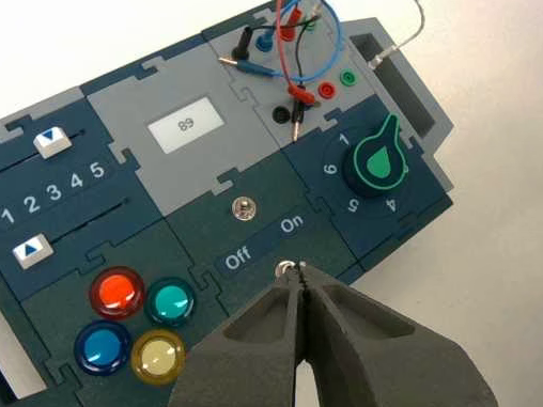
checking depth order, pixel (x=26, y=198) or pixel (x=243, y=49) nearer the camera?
Pixel (x=26, y=198).
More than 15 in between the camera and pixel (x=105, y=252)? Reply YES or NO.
NO.
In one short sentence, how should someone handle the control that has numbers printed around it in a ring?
Grip it by its sides and turn it gently until the pointer lines up with the number you want.
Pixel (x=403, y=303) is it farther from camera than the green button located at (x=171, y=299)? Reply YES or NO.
YES.
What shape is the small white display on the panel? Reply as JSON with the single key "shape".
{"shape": "rectangle"}
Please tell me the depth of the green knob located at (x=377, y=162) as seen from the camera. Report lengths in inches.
Approx. 13.4 in.
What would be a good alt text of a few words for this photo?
Robot gripper above a puzzle-like control panel
